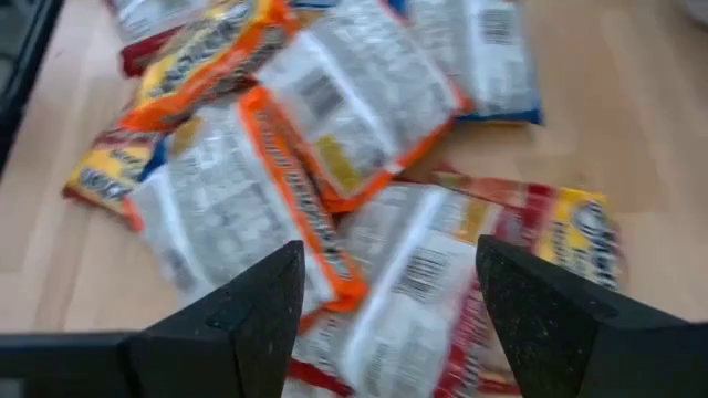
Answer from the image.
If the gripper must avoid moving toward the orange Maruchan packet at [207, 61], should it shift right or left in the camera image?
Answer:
right
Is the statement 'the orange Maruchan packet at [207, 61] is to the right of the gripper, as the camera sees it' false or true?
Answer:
false
